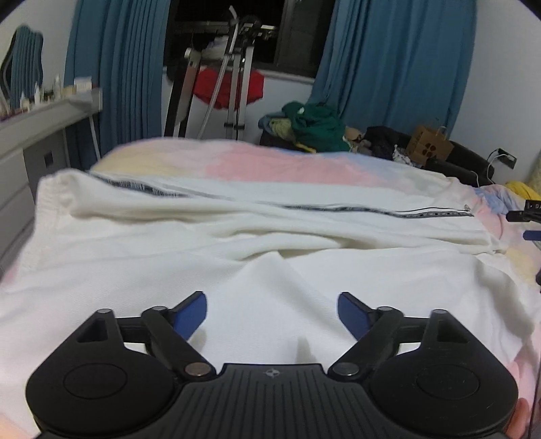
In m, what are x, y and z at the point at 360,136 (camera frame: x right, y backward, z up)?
(0.623, -1.586, 0.702)

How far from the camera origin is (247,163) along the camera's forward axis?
1.815 ft

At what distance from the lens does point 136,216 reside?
31.6cm

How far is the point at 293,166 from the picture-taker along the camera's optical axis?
23.18 inches

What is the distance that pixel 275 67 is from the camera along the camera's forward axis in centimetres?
157.7

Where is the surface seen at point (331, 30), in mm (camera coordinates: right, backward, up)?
(411, -1264, 1433)

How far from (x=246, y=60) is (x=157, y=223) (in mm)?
1068

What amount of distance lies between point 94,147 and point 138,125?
1.259ft

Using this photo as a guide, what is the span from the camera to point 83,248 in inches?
8.93

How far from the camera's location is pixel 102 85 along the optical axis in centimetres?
126.4

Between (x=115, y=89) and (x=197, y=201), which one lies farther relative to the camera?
(x=115, y=89)

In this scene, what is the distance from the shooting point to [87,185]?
0.984 ft

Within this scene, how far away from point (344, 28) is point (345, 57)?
0.231m

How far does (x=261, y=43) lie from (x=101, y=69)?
1.256 metres

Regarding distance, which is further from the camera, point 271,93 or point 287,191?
point 271,93

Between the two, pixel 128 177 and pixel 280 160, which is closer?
pixel 128 177

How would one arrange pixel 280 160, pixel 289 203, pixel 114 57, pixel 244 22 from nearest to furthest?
pixel 289 203
pixel 280 160
pixel 244 22
pixel 114 57

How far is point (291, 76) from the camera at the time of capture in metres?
1.544

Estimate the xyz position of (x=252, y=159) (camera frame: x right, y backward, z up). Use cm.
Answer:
(-4.6, -57.9, 18.5)

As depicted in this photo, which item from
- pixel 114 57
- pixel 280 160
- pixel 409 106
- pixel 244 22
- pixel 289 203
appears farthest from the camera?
pixel 409 106

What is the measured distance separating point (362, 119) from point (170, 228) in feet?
5.883

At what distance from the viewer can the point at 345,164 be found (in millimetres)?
663

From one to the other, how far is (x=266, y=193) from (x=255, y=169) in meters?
0.108
